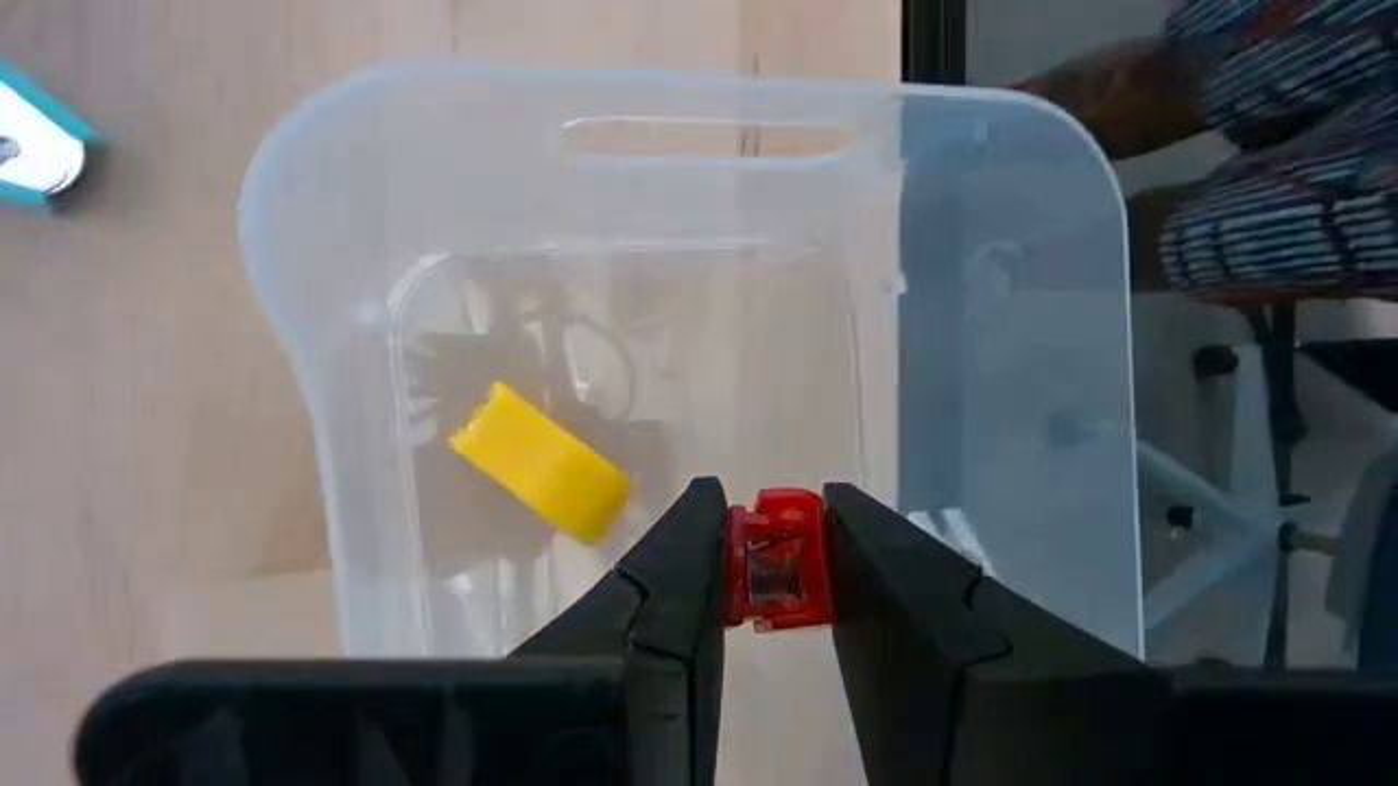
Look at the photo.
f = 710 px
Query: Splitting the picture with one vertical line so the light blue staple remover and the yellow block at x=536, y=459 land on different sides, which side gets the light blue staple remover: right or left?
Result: Left
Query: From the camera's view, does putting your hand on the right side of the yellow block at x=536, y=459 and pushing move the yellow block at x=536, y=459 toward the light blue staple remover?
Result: Yes
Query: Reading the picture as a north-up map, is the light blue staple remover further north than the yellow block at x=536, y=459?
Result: Yes
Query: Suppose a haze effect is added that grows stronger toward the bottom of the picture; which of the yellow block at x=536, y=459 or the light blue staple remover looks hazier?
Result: The yellow block
